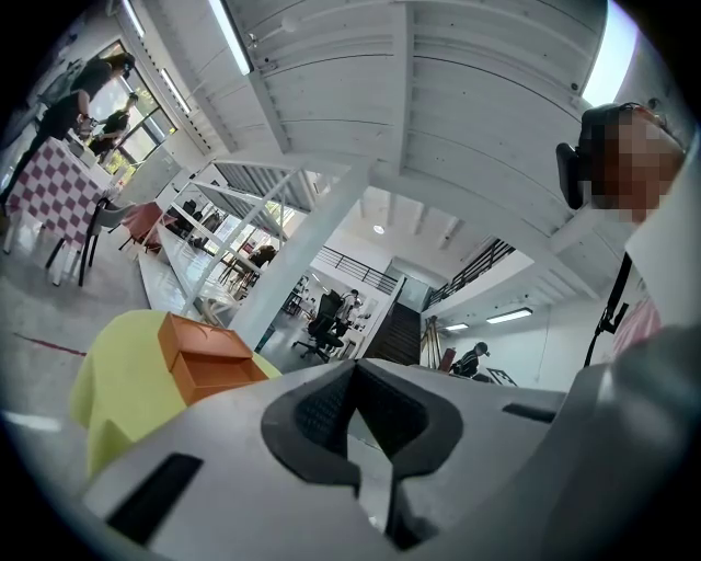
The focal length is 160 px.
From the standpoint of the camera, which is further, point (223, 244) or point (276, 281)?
point (276, 281)

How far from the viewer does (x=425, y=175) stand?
5.602ft

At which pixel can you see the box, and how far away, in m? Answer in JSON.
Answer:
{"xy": [208, 356], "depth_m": 0.322}

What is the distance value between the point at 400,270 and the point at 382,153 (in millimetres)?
6709

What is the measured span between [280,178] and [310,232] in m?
0.697

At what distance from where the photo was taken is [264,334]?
1630 mm

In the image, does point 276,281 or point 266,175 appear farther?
point 266,175

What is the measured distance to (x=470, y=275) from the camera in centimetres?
404.6

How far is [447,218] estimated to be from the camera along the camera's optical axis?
5817mm

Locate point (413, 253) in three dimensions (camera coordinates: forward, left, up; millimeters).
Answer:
(7716, -2961, 1277)

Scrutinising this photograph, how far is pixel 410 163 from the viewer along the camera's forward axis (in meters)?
1.704

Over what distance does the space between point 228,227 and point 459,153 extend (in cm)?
754.7

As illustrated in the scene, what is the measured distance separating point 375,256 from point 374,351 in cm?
568.0

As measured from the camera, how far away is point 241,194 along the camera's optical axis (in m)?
1.228

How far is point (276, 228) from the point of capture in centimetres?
154.0

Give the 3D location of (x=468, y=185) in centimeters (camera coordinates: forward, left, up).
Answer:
(151.4, -132.1, 107.8)

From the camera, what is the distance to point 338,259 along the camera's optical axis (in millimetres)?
8212

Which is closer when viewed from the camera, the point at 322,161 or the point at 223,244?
the point at 223,244
